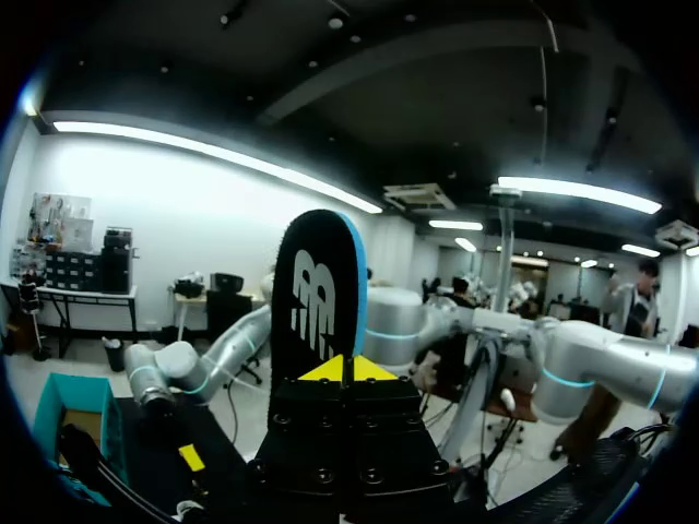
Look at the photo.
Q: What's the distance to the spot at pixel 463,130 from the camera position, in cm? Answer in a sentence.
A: Measured from the camera, the spot at pixel 463,130 is 243.5 centimetres away.
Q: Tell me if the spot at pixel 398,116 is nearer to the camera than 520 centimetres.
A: Yes.
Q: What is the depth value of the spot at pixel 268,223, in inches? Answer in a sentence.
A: Seen from the camera, the spot at pixel 268,223 lies at a depth of 130.4 inches.
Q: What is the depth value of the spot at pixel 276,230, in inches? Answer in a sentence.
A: The distance between the lens and the spot at pixel 276,230 is 135.8 inches.
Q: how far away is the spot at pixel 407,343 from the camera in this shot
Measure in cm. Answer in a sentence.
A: The spot at pixel 407,343 has a depth from the camera of 45.7 centimetres.
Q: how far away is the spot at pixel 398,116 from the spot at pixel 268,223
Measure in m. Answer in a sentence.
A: The spot at pixel 268,223 and the spot at pixel 398,116 sit about 2.439 metres from each other.
